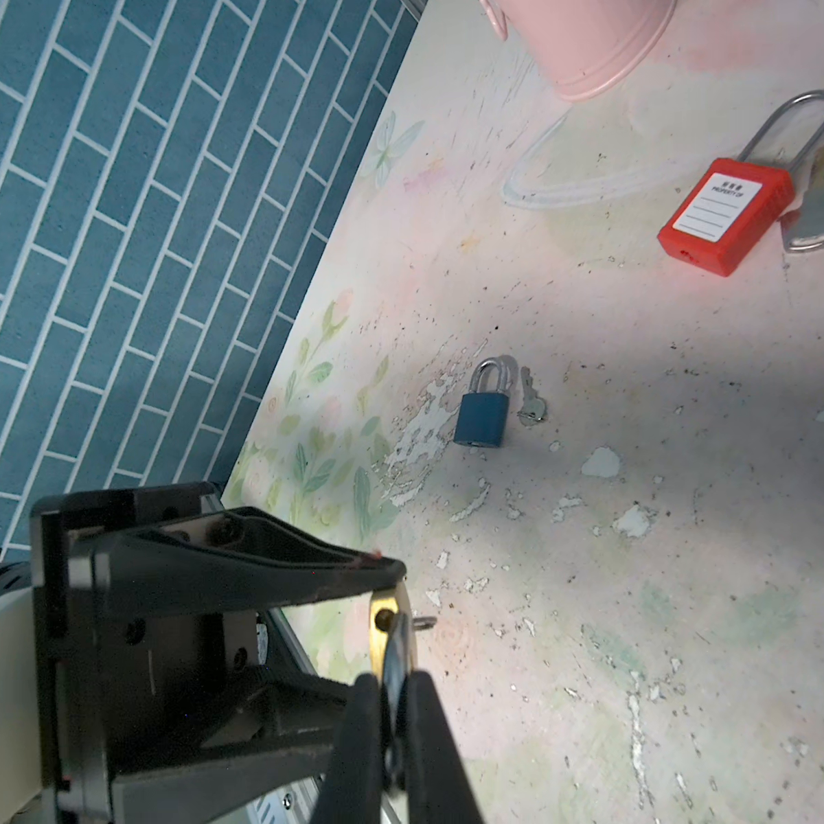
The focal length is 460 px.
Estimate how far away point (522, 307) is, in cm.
34.4
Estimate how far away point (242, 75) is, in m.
0.584
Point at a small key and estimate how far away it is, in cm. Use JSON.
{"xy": [809, 227], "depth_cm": 22.3}
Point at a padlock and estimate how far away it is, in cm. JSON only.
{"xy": [731, 207], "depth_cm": 23.4}
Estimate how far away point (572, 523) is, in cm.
27.0
